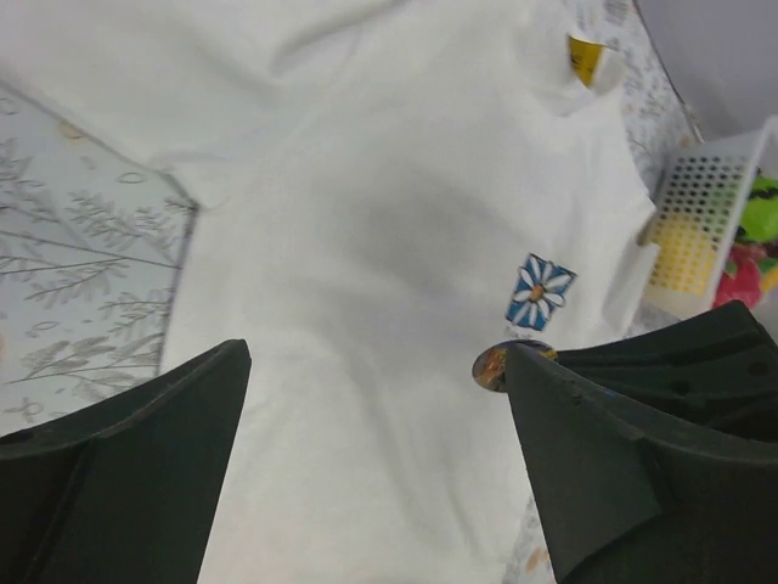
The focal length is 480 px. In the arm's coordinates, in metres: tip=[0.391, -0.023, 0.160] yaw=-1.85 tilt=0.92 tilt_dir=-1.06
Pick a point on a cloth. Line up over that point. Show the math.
Cloth: pixel (428, 197)
Spot straight below the gripper: (197, 276)
Gap right in the image ≈ 0.170 m
Gap up in the image ≈ 0.032 m
Image right, in the arm's axes = (cos(yaw), sin(yaw)) = (cos(-1.85), sin(-1.85)) = (-0.276, -0.961)
Image up, in the arm's axes = (-sin(yaw), cos(yaw)) = (0.961, -0.276)
Move = gap right · image right + gap up · image up = 0.170 · (-0.276, -0.961) + 0.032 · (0.961, -0.276) = (-0.016, -0.172) m
New position = tip + move = (0.391, -0.023) + (-0.016, -0.172) = (0.375, -0.195) m
Distance to move = √((-0.016)² + (-0.172)²) = 0.173 m
Lined up before moving (within 0.02 m)? 0.173 ≥ 0.02, so no
